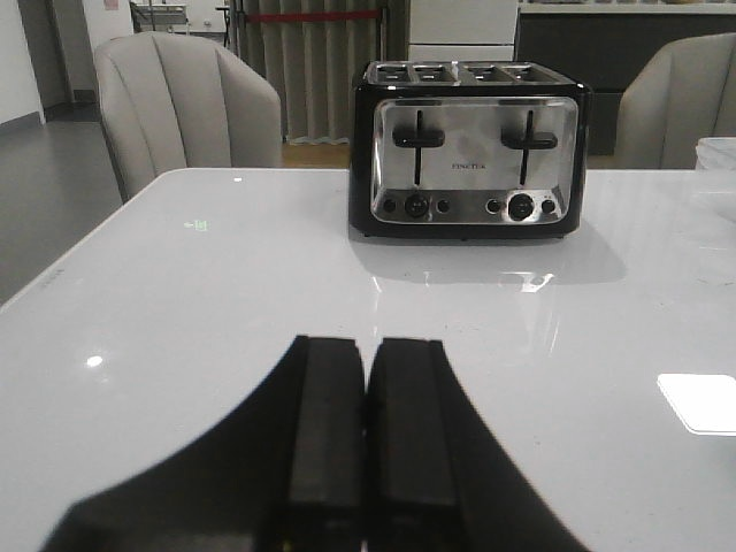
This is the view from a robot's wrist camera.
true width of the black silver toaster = 25cm.
